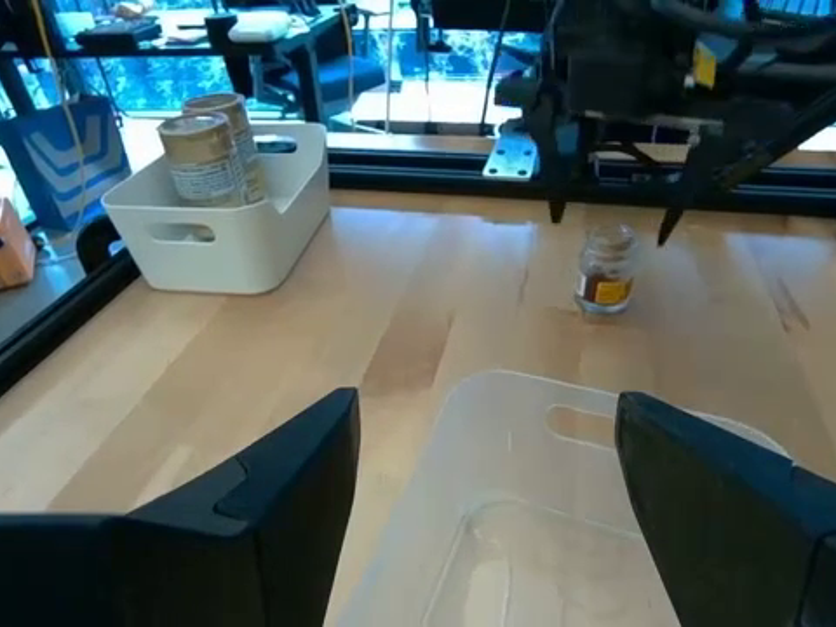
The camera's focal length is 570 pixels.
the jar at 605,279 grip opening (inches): 1.5
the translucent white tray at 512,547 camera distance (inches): 10.9
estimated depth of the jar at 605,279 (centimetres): 40.7
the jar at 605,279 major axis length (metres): 0.065
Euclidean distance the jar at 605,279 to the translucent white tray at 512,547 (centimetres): 21.1
